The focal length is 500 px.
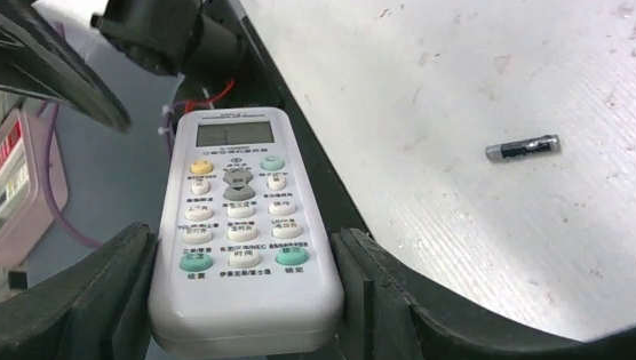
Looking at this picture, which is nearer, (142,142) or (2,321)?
(2,321)

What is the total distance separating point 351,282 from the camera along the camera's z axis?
121mm

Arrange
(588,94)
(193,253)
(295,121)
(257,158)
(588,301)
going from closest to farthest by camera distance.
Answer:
1. (193,253)
2. (257,158)
3. (588,301)
4. (588,94)
5. (295,121)

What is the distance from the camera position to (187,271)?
124 millimetres

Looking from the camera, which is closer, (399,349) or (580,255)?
(399,349)

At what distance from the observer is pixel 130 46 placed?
1.342 feet

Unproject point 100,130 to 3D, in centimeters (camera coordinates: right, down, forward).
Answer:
(-30.4, -6.9, 65.9)

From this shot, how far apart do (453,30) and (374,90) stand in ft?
0.244

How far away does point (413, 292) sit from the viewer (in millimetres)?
95

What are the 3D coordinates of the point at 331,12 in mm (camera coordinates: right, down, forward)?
(11, -156, 463)

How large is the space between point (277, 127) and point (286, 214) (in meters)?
0.065

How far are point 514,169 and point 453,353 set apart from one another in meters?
0.298

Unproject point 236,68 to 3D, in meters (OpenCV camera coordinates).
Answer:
(-0.085, -0.115, 0.504)

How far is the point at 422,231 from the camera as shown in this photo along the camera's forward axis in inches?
14.40

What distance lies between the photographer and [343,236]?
0.133 metres

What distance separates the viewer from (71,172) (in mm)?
685

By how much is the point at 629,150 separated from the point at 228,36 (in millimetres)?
348

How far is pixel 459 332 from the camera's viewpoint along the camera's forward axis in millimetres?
72

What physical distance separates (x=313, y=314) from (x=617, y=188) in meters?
0.256

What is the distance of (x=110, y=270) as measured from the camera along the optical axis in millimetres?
99

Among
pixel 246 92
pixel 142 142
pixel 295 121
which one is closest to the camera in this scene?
pixel 295 121

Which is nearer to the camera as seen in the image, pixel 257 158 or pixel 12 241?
pixel 257 158

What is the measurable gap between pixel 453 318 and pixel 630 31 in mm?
311
